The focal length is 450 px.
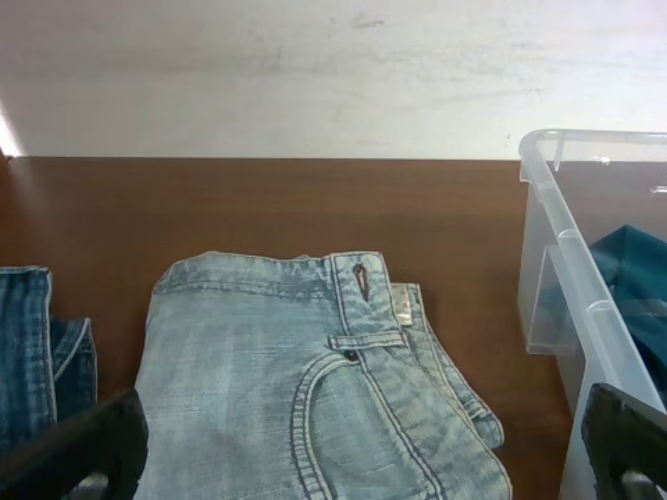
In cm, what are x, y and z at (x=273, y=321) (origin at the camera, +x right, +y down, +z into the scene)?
(-3.9, 4.7, 30.2)

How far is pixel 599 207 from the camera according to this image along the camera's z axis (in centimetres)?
32.1

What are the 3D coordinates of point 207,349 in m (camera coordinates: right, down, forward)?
(-0.077, 0.062, 0.286)

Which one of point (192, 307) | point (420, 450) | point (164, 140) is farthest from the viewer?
point (164, 140)

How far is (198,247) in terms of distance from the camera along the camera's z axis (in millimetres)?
467

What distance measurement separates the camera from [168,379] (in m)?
0.27

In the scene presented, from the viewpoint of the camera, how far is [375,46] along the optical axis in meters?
0.55

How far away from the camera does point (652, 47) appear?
498 millimetres

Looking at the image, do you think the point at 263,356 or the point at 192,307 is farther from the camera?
the point at 192,307

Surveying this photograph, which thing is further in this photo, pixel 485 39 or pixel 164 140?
pixel 164 140

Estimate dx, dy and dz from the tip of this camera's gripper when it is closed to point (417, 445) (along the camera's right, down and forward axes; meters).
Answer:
(0.037, 0.067, 0.134)

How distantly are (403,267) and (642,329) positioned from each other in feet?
0.70

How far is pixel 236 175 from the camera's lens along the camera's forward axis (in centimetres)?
60.7

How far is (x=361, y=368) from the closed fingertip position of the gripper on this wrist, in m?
0.19

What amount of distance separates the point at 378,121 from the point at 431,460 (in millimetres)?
467

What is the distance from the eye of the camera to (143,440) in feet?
0.33

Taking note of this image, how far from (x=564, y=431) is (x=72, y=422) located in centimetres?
27.6

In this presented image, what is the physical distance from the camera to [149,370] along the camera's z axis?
278mm

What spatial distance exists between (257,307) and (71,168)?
48.8cm

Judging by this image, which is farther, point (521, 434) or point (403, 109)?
point (403, 109)

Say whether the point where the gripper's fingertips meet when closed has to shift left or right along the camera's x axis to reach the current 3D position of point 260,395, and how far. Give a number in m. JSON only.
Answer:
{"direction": "left", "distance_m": 0.048}

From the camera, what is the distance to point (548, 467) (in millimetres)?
247

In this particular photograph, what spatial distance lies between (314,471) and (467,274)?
239mm

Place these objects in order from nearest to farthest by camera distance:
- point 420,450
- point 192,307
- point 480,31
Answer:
point 420,450 < point 192,307 < point 480,31

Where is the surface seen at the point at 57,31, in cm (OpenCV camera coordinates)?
(-34.6, -27.6, 59.2)

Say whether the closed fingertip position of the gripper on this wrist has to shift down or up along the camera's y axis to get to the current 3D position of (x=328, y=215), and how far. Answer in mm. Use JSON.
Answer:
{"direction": "up", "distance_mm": 72}

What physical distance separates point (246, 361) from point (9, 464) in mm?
214
